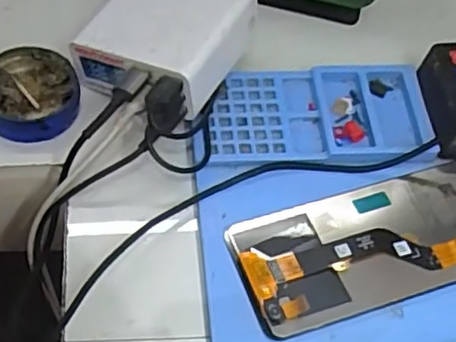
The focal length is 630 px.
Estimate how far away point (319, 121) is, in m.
0.390
